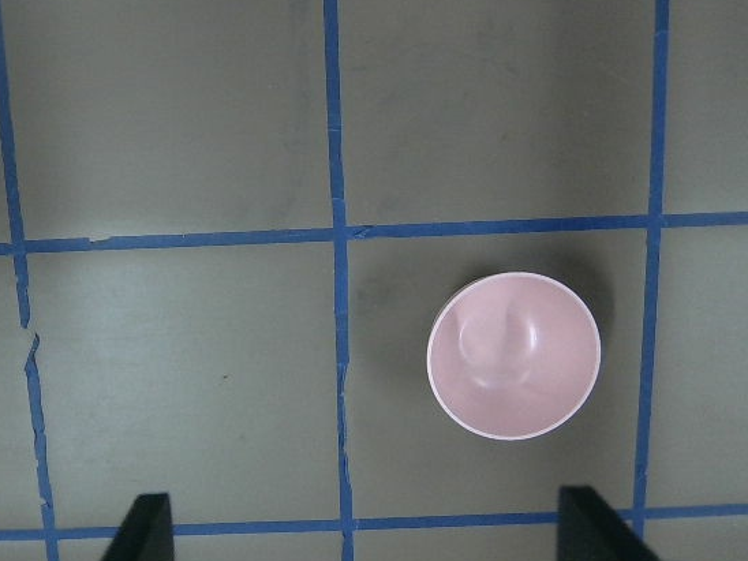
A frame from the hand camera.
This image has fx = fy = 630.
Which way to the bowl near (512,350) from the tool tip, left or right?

right

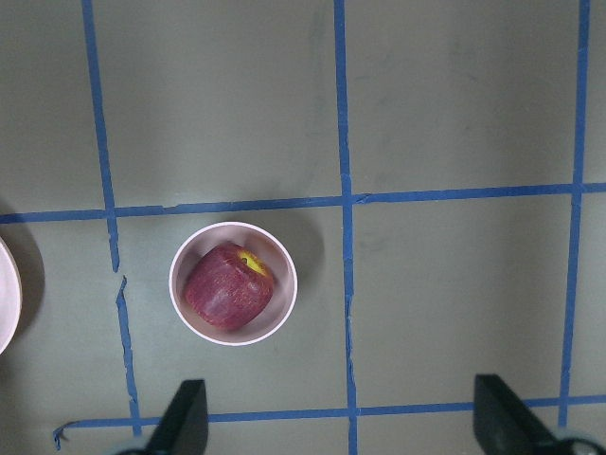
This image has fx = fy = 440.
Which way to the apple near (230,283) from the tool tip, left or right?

left

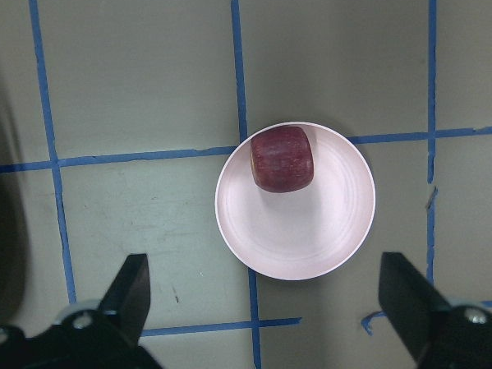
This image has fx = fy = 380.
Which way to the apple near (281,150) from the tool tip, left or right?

right

